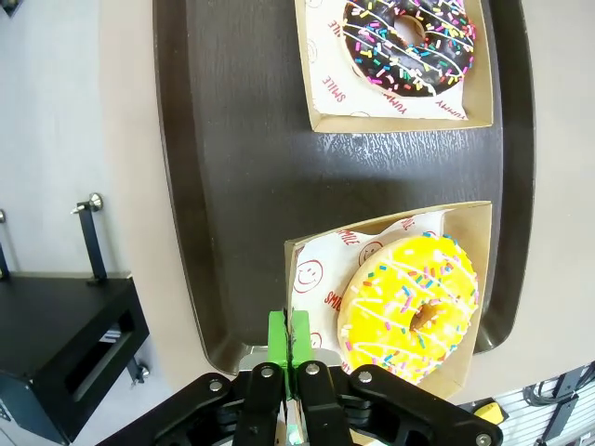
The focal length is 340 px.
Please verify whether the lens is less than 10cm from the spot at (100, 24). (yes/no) No
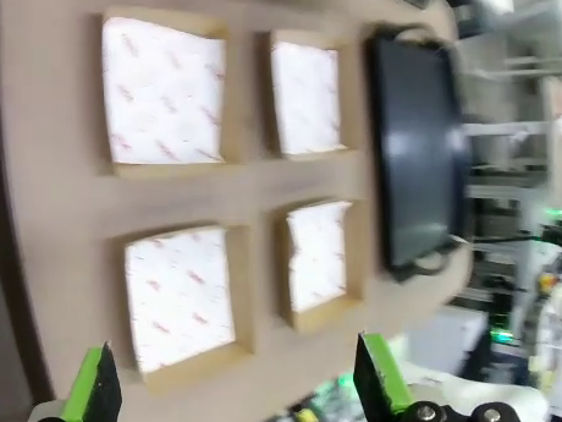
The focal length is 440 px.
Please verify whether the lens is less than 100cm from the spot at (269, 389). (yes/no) Yes
